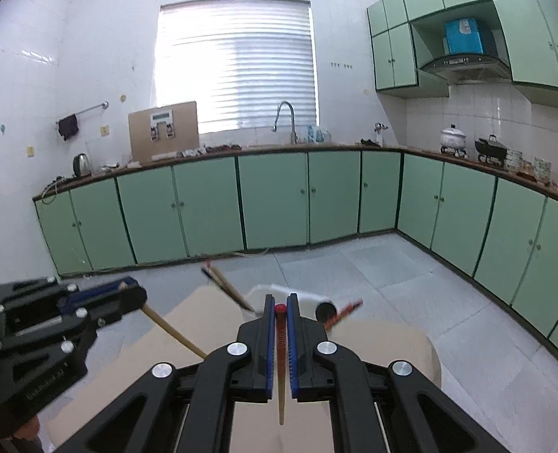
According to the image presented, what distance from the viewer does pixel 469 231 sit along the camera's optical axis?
1224 mm

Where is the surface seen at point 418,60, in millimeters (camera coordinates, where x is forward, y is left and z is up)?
(1430, -1156, 1415)

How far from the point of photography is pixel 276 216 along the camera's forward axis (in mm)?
1719

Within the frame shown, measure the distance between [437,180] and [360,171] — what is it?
0.60m

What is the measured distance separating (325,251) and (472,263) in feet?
3.62

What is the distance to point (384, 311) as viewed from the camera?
1.15 m

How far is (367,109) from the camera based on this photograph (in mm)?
2156

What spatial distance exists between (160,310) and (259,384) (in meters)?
1.39

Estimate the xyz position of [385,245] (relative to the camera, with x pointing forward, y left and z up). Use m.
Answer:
(1.853, -0.871, -0.148)

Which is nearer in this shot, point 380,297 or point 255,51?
point 380,297

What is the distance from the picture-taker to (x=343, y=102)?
208.0cm

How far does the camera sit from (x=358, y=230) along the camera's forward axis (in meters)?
1.96

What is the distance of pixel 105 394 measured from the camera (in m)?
0.28

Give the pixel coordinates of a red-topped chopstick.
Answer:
(281, 365)

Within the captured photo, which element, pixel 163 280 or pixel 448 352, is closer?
pixel 448 352

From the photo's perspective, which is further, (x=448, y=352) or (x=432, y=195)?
(x=432, y=195)

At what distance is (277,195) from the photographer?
166.8 centimetres

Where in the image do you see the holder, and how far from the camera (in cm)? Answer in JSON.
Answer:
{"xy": [308, 300], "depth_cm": 36.9}

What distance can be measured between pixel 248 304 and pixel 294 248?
60.53 inches
